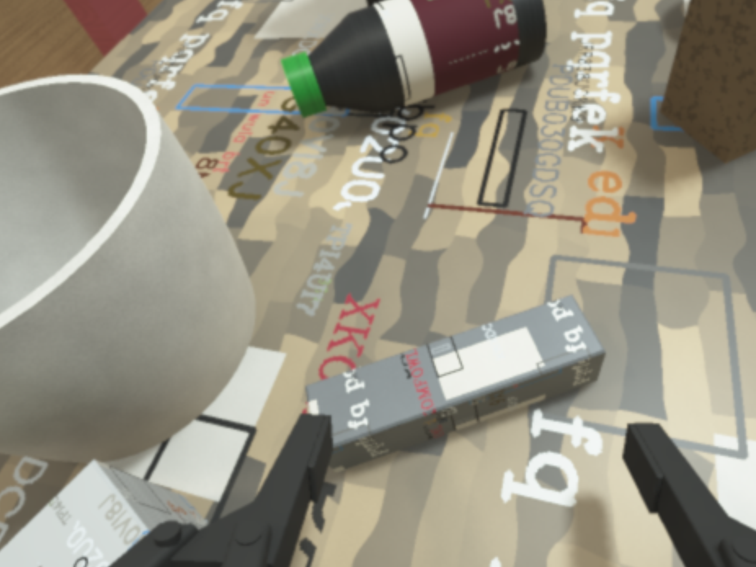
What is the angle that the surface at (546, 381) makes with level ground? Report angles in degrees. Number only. 89
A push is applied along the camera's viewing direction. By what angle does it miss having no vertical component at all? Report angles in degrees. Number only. 54
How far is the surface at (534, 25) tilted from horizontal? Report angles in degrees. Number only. 75
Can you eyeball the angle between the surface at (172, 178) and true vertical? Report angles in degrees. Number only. 1
